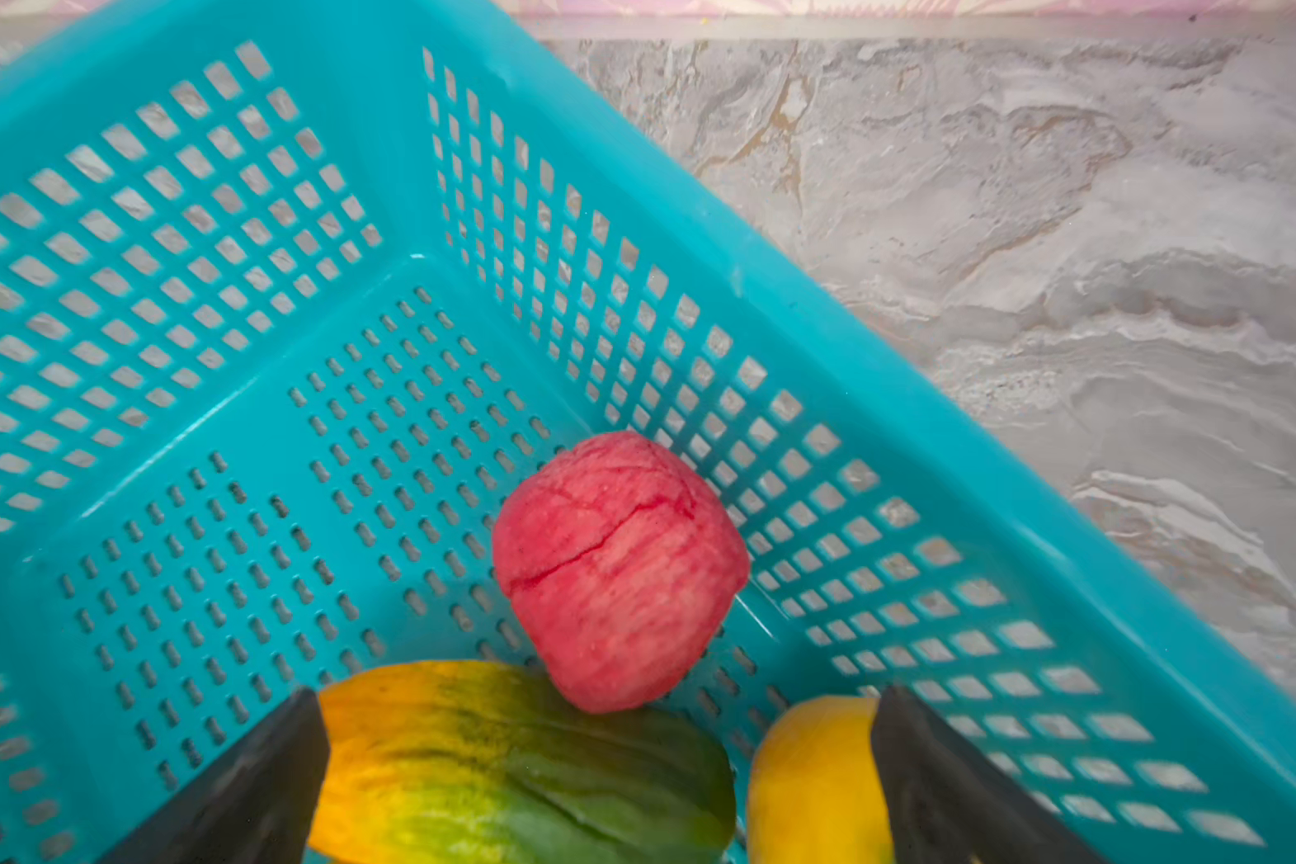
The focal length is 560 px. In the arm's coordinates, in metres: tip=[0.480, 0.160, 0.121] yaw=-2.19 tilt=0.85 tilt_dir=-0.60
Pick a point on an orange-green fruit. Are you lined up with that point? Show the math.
Orange-green fruit: pixel (510, 800)
Where the gripper would land if lowered straight down: (593, 694)
Gap right in the picture: about -0.021 m
Gap up in the picture: about -0.022 m
Picture right, in the arm's axes = (cos(yaw), sin(yaw)) = (cos(-2.19), sin(-2.19)) = (-0.580, -0.814)
Picture up, in the arm's axes = (-sin(yaw), cos(yaw)) = (0.814, -0.580)
Move = gap right * picture right + gap up * picture up = -0.021 * (-0.580, -0.814) + (-0.022) * (0.814, -0.580) = (-0.006, 0.030) m
New position = tip + move = (0.480, 0.160) + (-0.006, 0.030) = (0.474, 0.190) m
Length of the move = sqrt((-0.006)^2 + 0.030^2) = 0.031 m
Lined up (within 0.02 m)? 0.031 >= 0.02, so no
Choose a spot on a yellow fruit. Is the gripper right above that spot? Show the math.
Yellow fruit: pixel (817, 828)
Where the gripper would land if lowered straight down: (593, 694)
Gap right in the picture: about 0.051 m
Gap up in the picture: about -0.026 m
Picture right, in the arm's axes = (cos(yaw), sin(yaw)) = (cos(-2.19), sin(-2.19)) = (-0.580, -0.814)
Picture up, in the arm's axes = (-sin(yaw), cos(yaw)) = (0.814, -0.580)
Move = gap right * picture right + gap up * picture up = 0.051 * (-0.580, -0.814) + (-0.026) * (0.814, -0.580) = (-0.051, -0.026) m
New position = tip + move = (0.480, 0.160) + (-0.051, -0.026) = (0.429, 0.134) m
Length of the move = sqrt((-0.051)^2 + (-0.026)^2) = 0.057 m
Lined up (within 0.02 m)? 0.057 >= 0.02, so no
